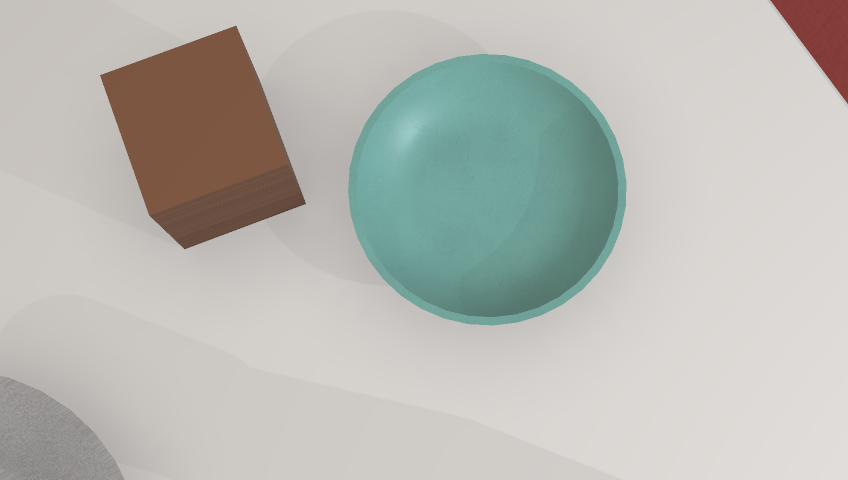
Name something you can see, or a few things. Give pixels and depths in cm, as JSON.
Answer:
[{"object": "bowl", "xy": [487, 189], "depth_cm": 49.4}]

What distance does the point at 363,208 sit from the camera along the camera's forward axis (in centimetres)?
48.0

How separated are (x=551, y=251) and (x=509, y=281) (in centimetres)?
2.0

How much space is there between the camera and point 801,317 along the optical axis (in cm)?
48.8

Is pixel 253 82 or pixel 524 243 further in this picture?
pixel 524 243

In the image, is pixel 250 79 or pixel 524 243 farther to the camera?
pixel 524 243

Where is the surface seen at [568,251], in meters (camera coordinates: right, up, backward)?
(0.054, -0.004, -0.485)

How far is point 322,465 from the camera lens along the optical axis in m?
0.479

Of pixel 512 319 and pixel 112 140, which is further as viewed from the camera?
pixel 112 140

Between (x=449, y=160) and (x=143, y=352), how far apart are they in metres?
0.135

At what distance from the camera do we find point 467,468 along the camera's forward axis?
0.478m

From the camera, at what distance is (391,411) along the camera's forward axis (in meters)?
0.482

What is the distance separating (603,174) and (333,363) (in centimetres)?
12.2

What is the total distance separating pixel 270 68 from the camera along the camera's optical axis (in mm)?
507

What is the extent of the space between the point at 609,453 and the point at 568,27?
6.46 inches

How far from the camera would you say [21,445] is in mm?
471

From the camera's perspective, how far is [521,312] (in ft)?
1.540

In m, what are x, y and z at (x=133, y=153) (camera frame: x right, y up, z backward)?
(-0.097, 0.029, -0.437)
